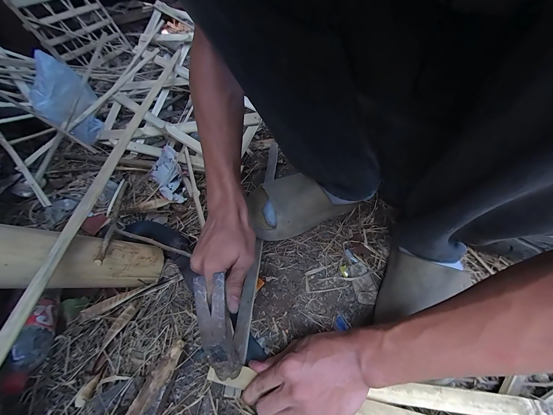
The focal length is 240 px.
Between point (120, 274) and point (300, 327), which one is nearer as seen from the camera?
point (300, 327)

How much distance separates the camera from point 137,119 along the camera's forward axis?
19.94 inches

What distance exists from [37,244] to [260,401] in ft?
1.096

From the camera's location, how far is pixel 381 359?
239mm

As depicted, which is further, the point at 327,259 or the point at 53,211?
the point at 53,211

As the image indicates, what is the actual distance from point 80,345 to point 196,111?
14.54 inches

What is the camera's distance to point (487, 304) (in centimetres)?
18.7

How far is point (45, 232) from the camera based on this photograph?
0.320 meters

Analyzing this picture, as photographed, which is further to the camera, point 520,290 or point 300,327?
point 300,327

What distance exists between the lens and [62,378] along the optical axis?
0.307 meters

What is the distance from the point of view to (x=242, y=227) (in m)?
0.317

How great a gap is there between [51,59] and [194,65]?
48.5 centimetres

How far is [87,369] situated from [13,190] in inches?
21.04

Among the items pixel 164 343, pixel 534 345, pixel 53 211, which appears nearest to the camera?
pixel 534 345

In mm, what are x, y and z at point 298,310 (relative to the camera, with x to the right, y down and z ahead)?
(32, 150, 351)

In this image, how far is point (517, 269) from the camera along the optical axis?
193 millimetres

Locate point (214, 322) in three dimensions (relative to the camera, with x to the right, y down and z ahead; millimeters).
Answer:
(-56, 104, 218)

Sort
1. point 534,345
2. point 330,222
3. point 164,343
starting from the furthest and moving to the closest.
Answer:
point 330,222 > point 164,343 > point 534,345

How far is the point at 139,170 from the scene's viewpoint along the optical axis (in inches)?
26.20

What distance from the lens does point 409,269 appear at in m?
0.326

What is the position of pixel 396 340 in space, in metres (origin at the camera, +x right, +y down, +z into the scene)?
(0.116, 0.128, 0.232)

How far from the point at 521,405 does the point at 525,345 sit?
0.159 metres

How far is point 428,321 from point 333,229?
24.6 cm
